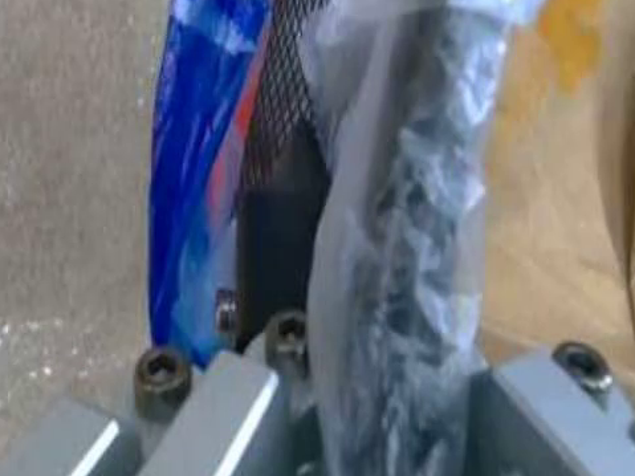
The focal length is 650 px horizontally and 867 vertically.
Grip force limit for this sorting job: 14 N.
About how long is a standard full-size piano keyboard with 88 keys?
A standard 88-key piano keyboard is roughly 1.2 metres long.
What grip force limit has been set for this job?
The grip force limit is 14 N.
Could you estimate how far the point at column 21, row 173 is from the camera, in mm? Tell me briefly.
403 mm or so.
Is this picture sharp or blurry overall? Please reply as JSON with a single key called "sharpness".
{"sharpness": "blurry"}
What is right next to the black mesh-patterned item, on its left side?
A shiny blue package with some red on it is just to the left of the black mesh-patterned item.
The spot seen at column 223, row 27 — depth, in mm? Tell me briefly.
165 mm.
From where this photo was taken, how far away is the point at column 178, row 471, in mm? Tell me briefly.
Maybe 79 mm.
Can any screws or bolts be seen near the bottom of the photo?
Yes, several dark socket-head bolts are visible near the bottom.
